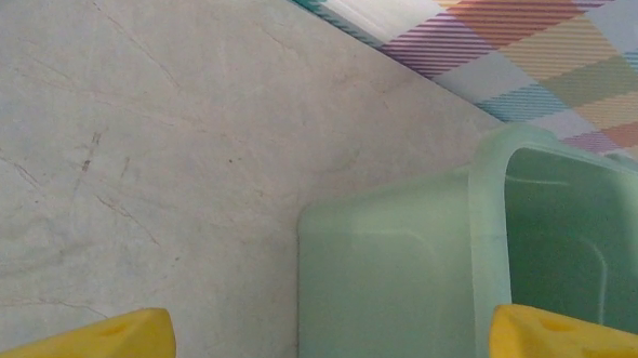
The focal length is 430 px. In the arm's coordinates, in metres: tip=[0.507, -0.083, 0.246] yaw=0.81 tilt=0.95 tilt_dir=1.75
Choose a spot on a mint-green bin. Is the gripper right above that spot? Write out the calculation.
Mint-green bin: pixel (547, 225)
Going straight down, the gripper lands at: (98, 298)
Gap right in the image ≈ 0.345 m
Gap up in the image ≈ 0.058 m
Image right, in the arm's axes = (cos(yaw), sin(yaw)) = (cos(0.81), sin(0.81)) = (0.689, 0.724)
Image up, in the arm's axes = (-sin(yaw), cos(yaw)) = (-0.724, 0.689)
Move = gap right * image right + gap up * image up = 0.345 * (0.689, 0.724) + 0.058 * (-0.724, 0.689) = (0.196, 0.290) m
New position = tip + move = (0.507, -0.083) + (0.196, 0.290) = (0.703, 0.207) m
Length of the move = sqrt(0.196^2 + 0.290^2) = 0.350 m
Lined up (within 0.02 m)? 0.350 >= 0.02, so no
